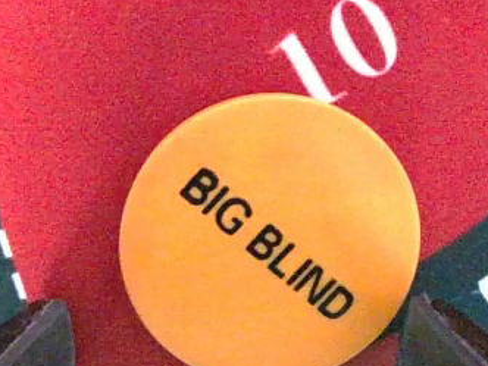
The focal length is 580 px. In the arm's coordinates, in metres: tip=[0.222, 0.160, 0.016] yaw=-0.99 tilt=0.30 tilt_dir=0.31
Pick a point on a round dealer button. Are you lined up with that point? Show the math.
Round dealer button: pixel (269, 219)
Spot straight below the gripper: (238, 334)
Offset right in the picture ≈ 0.005 m
Offset up in the picture ≈ 0.021 m
Picture right, in the arm's axes = (cos(yaw), sin(yaw)) = (cos(-0.99), sin(-0.99)) = (0.549, -0.836)
Picture up, in the arm's axes = (-sin(yaw), cos(yaw)) = (0.836, 0.549)
Move = offset right × picture right + offset up × picture up = 0.005 × (0.549, -0.836) + 0.021 × (0.836, 0.549) = (0.020, 0.007) m
New position = tip + move = (0.222, 0.160) + (0.020, 0.007) = (0.242, 0.167) m
Length of the move = √(0.020² + 0.007²) = 0.021 m
Lined up (within 0.02 m)? 0.021 ≥ 0.02, so no
